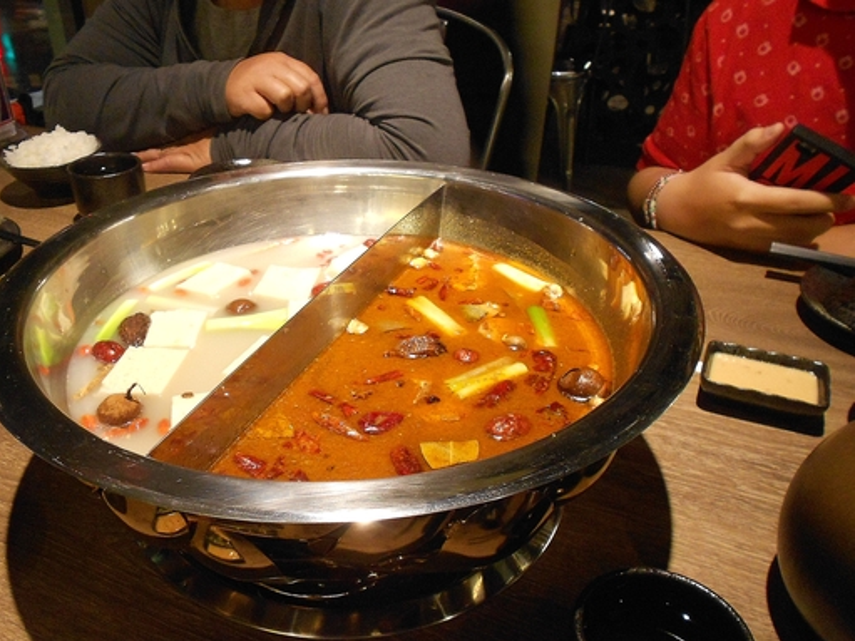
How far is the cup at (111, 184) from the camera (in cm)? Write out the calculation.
Endpoints: (72, 191), (142, 165)
Real size: about 8.5 cm
Size in pixels = sqrt((142 - 72)^2 + (191 - 165)^2) = 75 px
Focal length: about 750 px
Distance from the camera = focal length * real size / size in pixels = 750 * 8.5 / 75 = 85.0 cm
